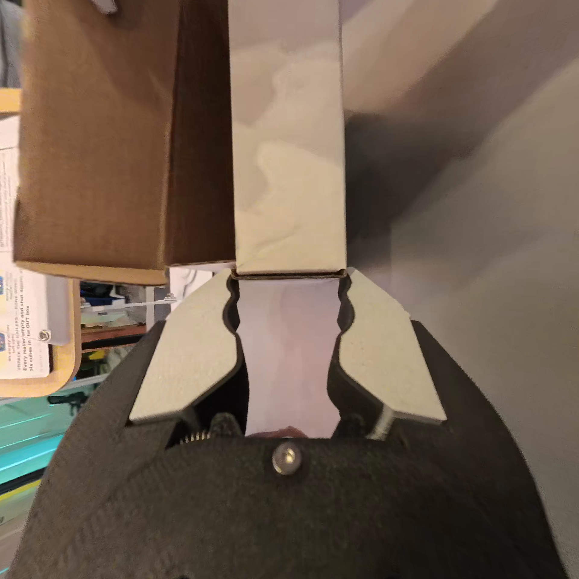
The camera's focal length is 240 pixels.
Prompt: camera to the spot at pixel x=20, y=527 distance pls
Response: About 242.4 centimeters

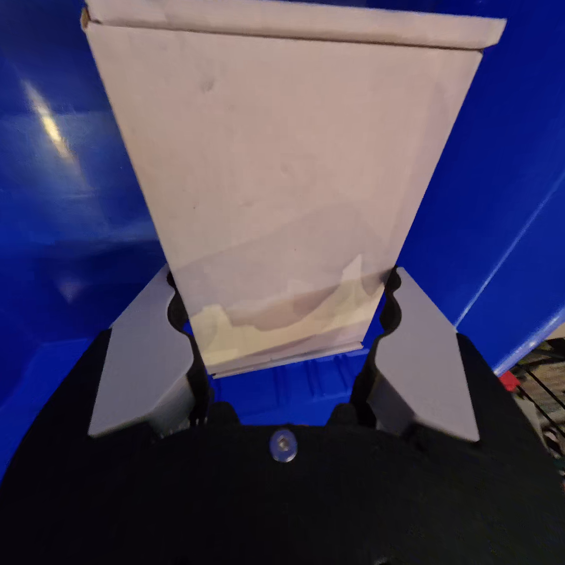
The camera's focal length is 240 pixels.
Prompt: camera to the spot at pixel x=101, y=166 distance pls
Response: About 11.5 centimeters

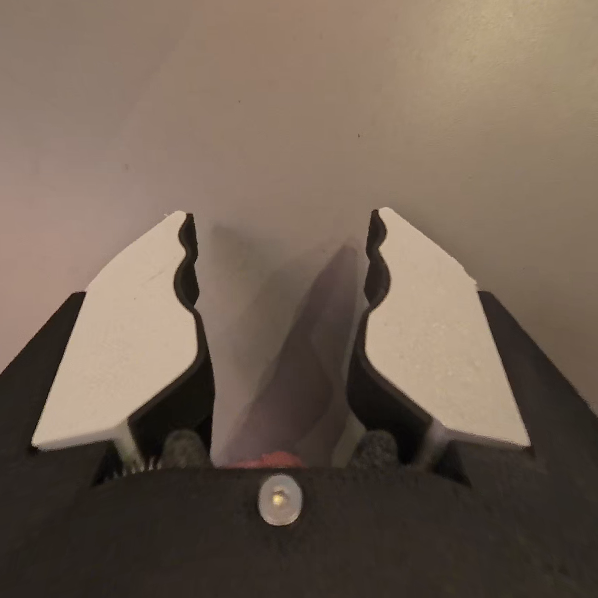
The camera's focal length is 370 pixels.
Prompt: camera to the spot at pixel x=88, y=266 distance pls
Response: About 15.5 centimeters

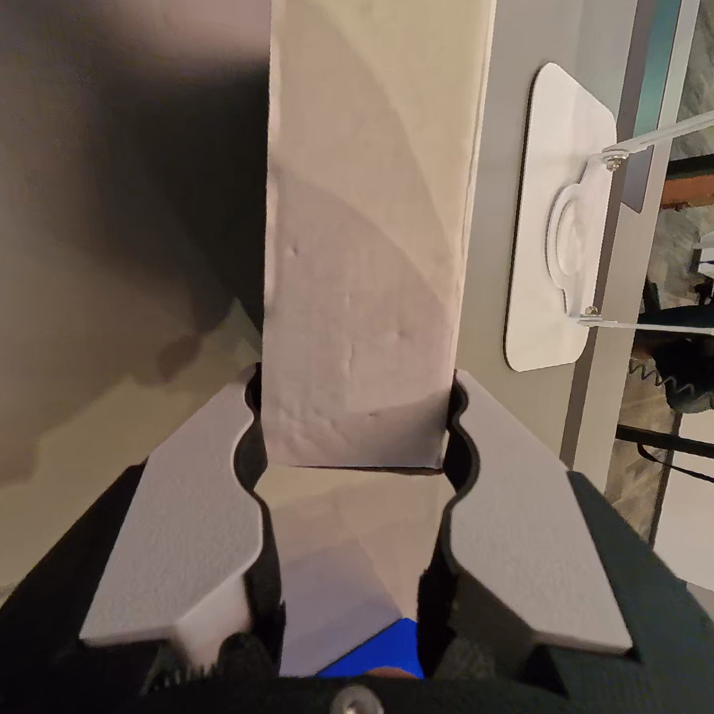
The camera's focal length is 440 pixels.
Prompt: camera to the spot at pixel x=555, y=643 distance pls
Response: About 5.6 centimeters

